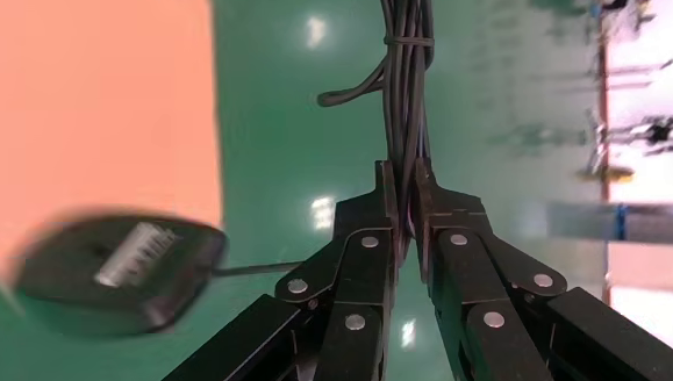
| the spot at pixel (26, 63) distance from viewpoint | 42.2 centimetres |
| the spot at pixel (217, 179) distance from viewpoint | 58.8 centimetres |
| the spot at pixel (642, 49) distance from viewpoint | 390.9 centimetres |
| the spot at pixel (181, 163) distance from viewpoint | 54.5 centimetres |
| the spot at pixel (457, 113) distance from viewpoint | 137.7 centimetres |
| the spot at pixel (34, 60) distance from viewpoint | 42.7 centimetres |
